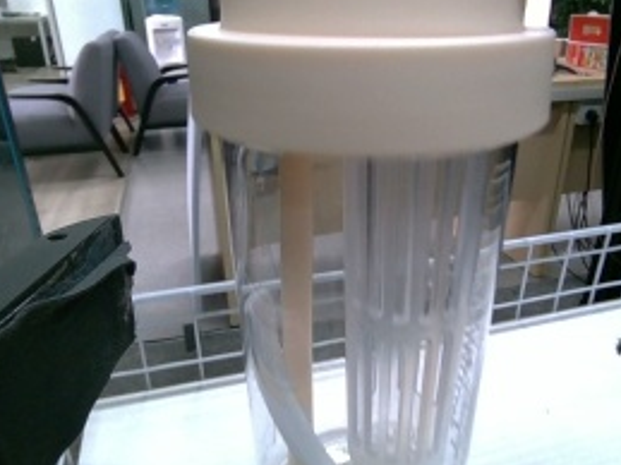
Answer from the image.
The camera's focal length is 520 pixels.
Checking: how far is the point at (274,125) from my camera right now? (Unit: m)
0.097 m.
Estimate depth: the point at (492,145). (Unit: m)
0.096 m.
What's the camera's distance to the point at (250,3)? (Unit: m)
0.100 m.
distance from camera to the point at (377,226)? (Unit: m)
0.103 m.
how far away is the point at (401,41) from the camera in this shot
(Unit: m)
0.086 m.
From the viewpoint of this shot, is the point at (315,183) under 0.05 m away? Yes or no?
No.
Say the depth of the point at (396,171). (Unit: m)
0.096 m.
